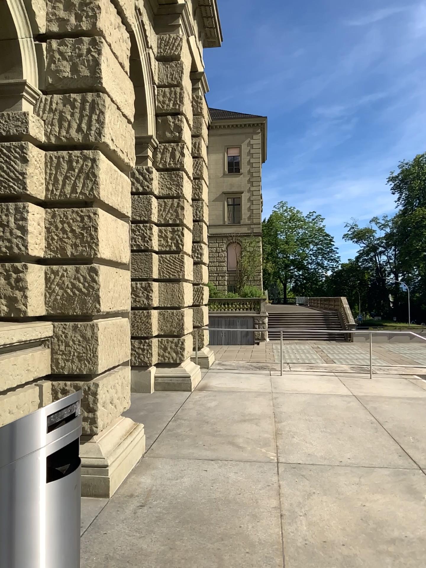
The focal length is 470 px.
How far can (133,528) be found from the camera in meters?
3.36

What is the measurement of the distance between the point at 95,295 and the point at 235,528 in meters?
2.19

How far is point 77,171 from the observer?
4207 millimetres

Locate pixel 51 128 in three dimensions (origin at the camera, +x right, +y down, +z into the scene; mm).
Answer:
(-1433, -1327, 4203)

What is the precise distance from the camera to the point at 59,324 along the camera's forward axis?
4125 millimetres

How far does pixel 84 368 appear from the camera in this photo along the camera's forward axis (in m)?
4.11

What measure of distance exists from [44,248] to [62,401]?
2.23 metres

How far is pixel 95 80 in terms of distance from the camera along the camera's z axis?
4227 millimetres

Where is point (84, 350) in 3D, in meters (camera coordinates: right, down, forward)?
(-1.11, 0.63, 4.10)

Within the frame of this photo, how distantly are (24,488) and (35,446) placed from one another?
0.46ft

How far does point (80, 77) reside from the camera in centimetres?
423

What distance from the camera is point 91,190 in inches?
165

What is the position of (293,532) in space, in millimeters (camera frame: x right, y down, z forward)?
(561, 1769, 3281)

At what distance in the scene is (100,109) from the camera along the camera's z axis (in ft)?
13.8

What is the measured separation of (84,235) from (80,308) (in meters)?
0.65

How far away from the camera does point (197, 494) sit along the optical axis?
3.83 metres
